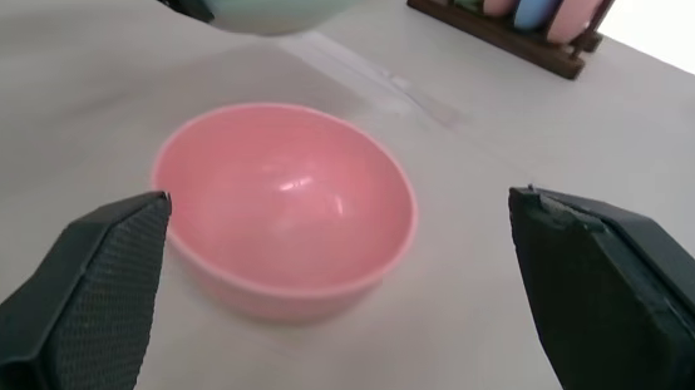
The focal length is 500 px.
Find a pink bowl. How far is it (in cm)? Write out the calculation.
Pixel: (292, 222)
Edge pixels: (221, 109), (350, 303)
Size in the image = sqrt((350 - 221)^2 + (303 - 109)^2) = 233 px
Actual size: about 12.1 cm
Depth = focal length * actual size / size in the image = 500 * 12.1 / 233 = 26.0 cm
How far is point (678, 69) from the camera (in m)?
0.596
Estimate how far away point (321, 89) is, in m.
0.411
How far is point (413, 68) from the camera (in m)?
0.474
